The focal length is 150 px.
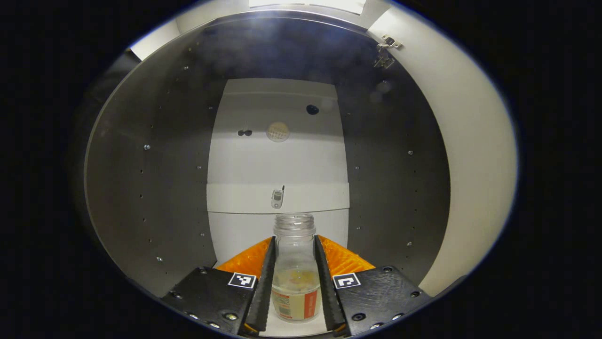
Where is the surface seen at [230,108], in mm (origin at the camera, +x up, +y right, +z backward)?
(180, -177, -325)

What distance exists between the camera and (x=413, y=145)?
16.1 cm

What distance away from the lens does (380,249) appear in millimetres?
214

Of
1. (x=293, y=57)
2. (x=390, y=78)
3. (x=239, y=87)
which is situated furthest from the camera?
(x=239, y=87)

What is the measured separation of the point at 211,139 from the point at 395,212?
1.342ft

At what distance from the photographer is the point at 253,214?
0.305 meters

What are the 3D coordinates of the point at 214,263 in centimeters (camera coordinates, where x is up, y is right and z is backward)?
(-24.8, -20.2, -24.9)

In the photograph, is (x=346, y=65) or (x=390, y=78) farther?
(x=346, y=65)

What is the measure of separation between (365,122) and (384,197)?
0.169 meters

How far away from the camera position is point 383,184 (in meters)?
0.230

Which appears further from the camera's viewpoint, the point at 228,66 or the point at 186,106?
the point at 228,66

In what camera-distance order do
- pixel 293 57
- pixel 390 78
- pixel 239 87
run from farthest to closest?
pixel 239 87 → pixel 293 57 → pixel 390 78

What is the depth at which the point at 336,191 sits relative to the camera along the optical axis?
1.128 feet

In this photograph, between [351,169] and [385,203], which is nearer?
[385,203]

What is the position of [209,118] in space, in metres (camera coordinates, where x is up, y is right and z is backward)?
(0.136, -0.205, -0.282)

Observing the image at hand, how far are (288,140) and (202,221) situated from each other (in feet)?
0.919

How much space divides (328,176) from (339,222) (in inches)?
5.17

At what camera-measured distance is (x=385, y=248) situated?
7.93 inches

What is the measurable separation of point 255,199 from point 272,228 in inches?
3.26

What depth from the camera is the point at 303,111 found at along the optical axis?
1.173 ft

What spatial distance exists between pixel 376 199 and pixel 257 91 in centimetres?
40.9

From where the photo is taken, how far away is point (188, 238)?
0.179 meters

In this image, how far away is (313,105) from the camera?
36.6 centimetres
